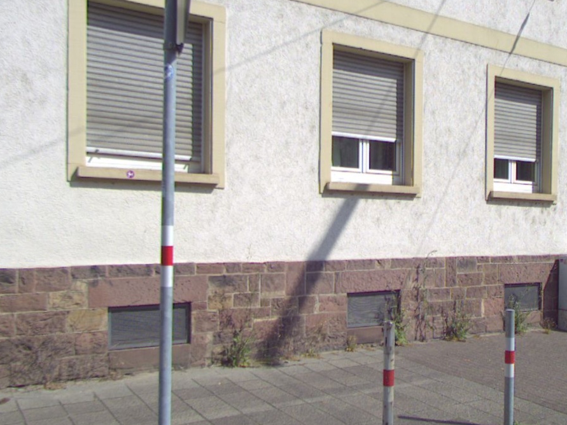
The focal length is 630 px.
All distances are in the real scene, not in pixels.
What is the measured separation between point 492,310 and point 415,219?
1792mm

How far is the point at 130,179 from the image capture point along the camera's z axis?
6.27 meters

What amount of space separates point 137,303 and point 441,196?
4091 mm

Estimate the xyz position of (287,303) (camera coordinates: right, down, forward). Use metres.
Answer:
(0.06, 0.97, 6.95)

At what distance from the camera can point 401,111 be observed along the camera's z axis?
8.00 meters

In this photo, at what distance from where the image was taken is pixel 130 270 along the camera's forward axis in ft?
20.3

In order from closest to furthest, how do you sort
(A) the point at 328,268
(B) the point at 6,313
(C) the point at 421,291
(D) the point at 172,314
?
(B) the point at 6,313 < (D) the point at 172,314 < (A) the point at 328,268 < (C) the point at 421,291

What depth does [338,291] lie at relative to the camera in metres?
7.26

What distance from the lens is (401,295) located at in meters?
7.69

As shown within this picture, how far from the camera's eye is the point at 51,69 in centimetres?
591

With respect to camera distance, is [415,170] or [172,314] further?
[415,170]

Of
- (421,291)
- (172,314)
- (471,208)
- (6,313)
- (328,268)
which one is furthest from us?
(471,208)

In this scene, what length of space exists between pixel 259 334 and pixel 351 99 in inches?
115

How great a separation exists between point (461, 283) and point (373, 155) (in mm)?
2001

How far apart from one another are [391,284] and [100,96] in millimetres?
3842

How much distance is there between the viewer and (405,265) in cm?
772

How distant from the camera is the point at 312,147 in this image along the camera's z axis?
7198 mm

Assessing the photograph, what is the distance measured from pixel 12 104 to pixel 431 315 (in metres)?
5.19

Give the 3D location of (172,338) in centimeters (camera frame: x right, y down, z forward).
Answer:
(-109, 122, 640)

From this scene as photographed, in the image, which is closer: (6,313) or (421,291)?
(6,313)

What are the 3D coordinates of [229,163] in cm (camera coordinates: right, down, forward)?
(-55, -49, 673)

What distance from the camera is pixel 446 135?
26.7 ft

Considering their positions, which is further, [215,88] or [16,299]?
[215,88]
